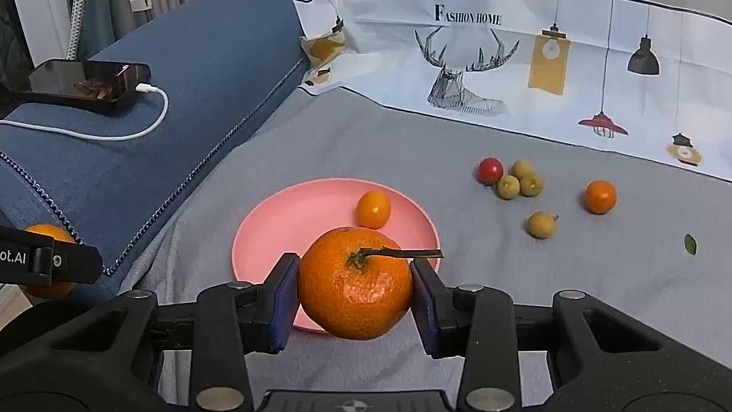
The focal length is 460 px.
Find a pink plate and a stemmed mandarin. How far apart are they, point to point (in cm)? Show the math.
Pink plate: at (287, 220), depth ≈ 47.7 cm
Stemmed mandarin: at (354, 281), depth ≈ 12.3 cm
Gap in the image plane ≈ 7.8 cm
Depth gap = 47.7 - 12.3 = 35.4 cm
Straight-line distance = √(gap in the image plane² + depth gap²) = √(7.8² + 35.4²) = 36.2 cm
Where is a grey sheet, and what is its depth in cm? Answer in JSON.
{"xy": [636, 300], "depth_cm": 37.3}
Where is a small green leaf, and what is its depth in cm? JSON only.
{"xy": [690, 244], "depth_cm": 42.0}
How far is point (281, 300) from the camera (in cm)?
10.5
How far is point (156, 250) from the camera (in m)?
0.42
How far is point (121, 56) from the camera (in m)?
0.49
